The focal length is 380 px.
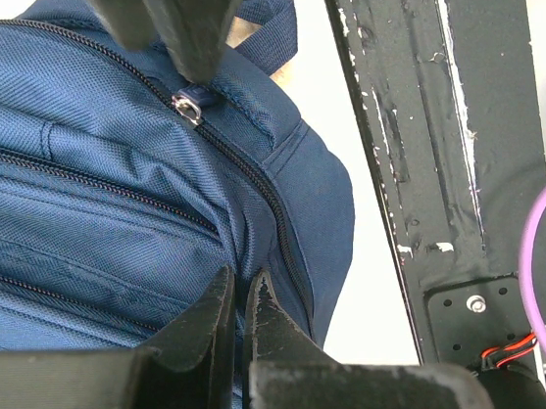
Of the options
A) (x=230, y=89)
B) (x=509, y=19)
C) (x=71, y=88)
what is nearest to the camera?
(x=71, y=88)

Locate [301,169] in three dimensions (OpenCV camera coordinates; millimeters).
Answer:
(13, -16, 172)

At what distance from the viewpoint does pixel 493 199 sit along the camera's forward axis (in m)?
0.274

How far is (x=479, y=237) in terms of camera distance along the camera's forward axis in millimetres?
282

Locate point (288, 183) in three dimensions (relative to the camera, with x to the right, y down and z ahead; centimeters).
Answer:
(0.7, -0.9, 16.4)

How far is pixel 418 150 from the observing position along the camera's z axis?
272mm

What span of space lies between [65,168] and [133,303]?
0.180 ft

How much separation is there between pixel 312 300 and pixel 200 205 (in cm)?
7.7

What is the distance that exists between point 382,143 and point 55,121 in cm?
21.1

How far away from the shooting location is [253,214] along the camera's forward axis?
0.140 m

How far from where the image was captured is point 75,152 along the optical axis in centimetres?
13.1

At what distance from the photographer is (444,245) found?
0.943 feet

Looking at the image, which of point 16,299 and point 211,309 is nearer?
point 211,309

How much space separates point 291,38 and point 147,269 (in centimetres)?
15.7

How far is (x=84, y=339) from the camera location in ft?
0.440

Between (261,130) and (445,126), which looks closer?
(261,130)

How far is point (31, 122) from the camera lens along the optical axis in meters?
0.129

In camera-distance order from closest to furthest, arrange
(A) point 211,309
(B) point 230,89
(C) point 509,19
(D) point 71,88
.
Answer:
(A) point 211,309 < (D) point 71,88 < (B) point 230,89 < (C) point 509,19

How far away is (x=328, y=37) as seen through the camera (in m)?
0.262

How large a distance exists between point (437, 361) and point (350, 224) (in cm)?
18.2

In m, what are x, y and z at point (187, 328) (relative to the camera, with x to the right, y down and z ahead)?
(-0.020, 0.029, 0.087)

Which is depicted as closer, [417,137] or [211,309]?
[211,309]

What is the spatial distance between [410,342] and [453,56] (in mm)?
220
